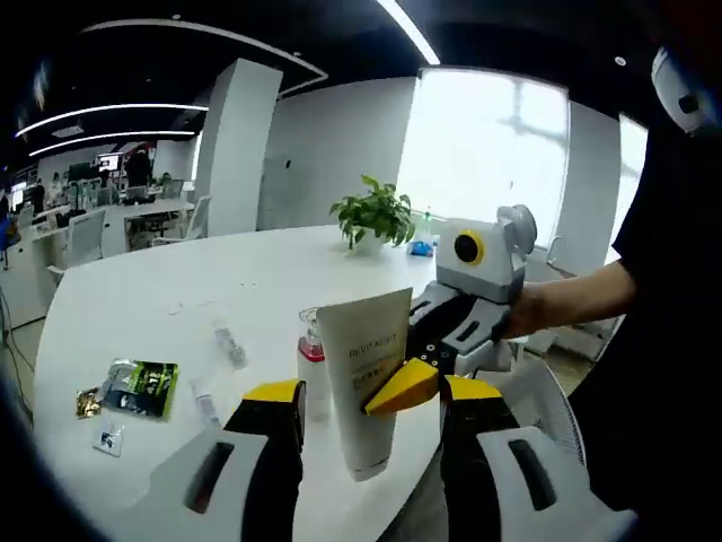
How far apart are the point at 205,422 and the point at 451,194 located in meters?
2.524

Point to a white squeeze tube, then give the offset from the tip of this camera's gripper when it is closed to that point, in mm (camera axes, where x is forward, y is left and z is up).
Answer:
[363,378], offset (1, -2, -10)

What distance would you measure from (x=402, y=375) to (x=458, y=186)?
2451mm

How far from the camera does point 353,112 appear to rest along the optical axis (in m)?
2.601

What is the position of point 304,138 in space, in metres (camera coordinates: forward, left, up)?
(3.036, 0.899, 1.937)

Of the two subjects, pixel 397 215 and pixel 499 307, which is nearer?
pixel 499 307

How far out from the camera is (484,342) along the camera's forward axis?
146mm

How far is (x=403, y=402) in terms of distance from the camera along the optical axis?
128 mm

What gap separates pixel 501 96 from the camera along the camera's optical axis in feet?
5.537

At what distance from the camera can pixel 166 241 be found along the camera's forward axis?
1408 millimetres

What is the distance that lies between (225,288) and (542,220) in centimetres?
249.1

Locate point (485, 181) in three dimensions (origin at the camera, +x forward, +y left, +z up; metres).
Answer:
(2.048, -1.199, 0.892)

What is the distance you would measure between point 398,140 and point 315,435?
2768 millimetres

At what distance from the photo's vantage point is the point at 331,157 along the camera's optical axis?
2865mm

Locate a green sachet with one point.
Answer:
(144, 386)

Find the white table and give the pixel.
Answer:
[147,305]

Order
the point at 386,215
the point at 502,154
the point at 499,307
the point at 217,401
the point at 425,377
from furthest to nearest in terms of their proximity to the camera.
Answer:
the point at 502,154
the point at 386,215
the point at 217,401
the point at 499,307
the point at 425,377

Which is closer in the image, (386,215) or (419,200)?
(386,215)

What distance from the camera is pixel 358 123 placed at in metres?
2.602

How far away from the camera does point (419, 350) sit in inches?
7.27

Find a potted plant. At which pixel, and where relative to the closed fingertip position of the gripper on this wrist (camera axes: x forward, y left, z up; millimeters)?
(376,215), offset (868, -48, 286)
